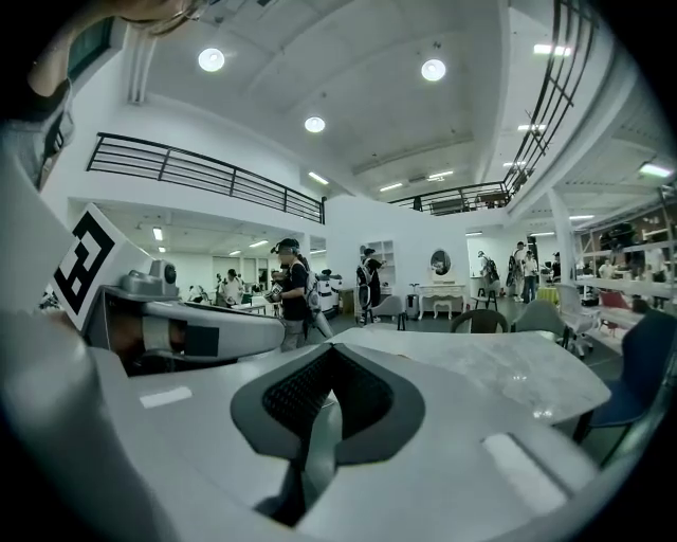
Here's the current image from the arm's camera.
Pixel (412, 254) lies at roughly 3.49 m from the camera.
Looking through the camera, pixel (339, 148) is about 5.22 m away.
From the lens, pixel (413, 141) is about 4.60 m away.
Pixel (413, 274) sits 3.45 m from the camera.
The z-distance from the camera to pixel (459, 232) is 3.00 m.
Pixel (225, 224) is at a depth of 3.17 m.
